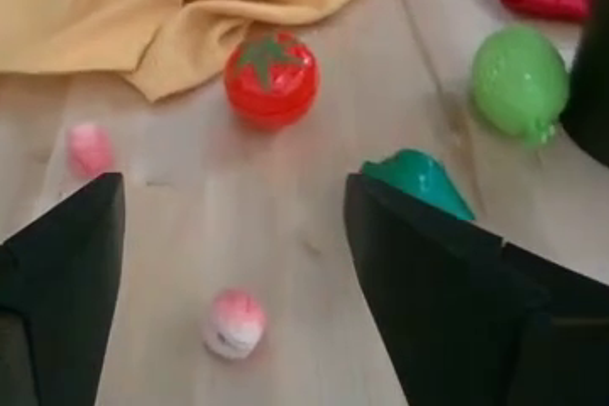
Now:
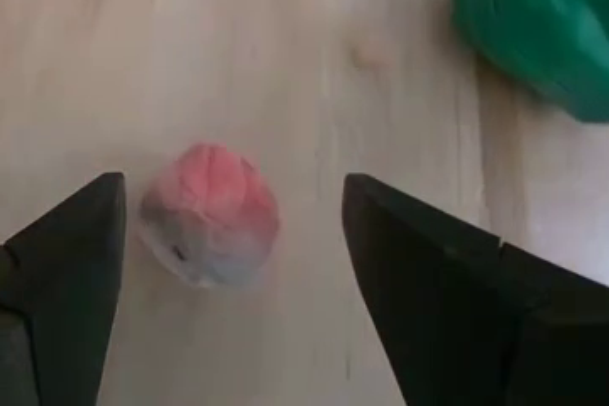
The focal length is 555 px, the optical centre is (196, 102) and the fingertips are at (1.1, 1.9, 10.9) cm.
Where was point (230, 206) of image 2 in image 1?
[240, 311]
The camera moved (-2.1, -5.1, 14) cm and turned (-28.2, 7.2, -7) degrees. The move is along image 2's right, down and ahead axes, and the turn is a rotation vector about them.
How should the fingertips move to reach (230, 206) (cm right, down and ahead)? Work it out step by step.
Same point in image 1: (240, 311)
Lens distortion: small
Corrected for the turn = (240, 311) rotated by (28.2, -7.2, 7) degrees = (160, 28)
Disparity in y = 28 - 206 = -178 px
Pixels from centre = 28 - 102 = -74 px
Depth = (focal length × move down - pixels from centre × move ahead) / disparity = (555 × (-5.1) - (-74) × 14) / (-178) = (-2830.5 - (-1036)) / (-178) = -1794.5 / (-178) = 10.1 cm
Right of the camera = (x - centre x) × depth / focal length = (230 - 196) × 10.1 / 555 = 0.6 cm
Down from the camera = (y - centre y) × depth / focal length = (206 - 102) × 10.1 / 555 = 1.9 cm
Offset = (right, down, depth) - fingertips = (0.6, 1.9, 10.1) - (1.1, 1.9, 10.9) = (-0.5, 0.0, -0.8) cm
Between the fingers? yes
